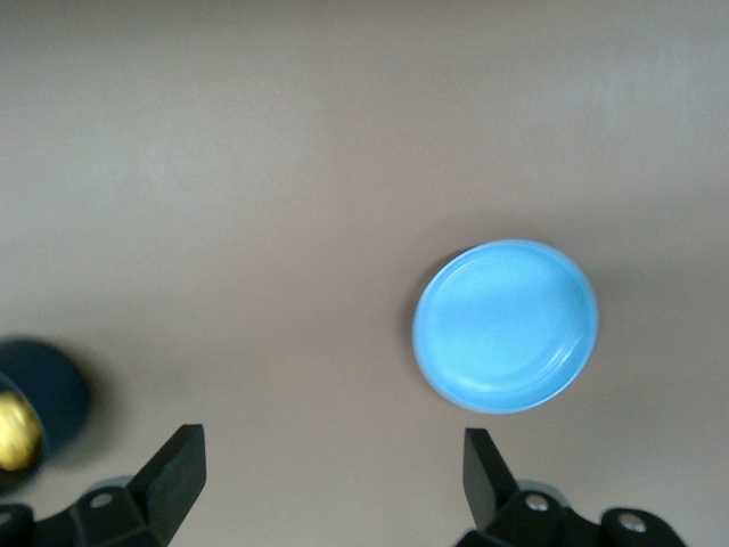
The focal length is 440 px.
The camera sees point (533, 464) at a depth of 0.543 m.
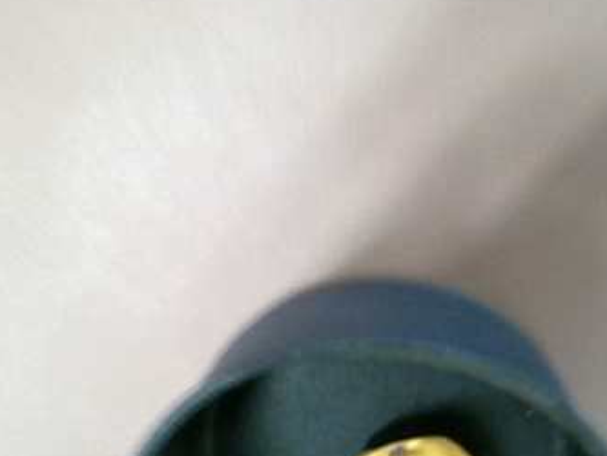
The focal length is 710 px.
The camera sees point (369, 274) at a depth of 0.268 m.
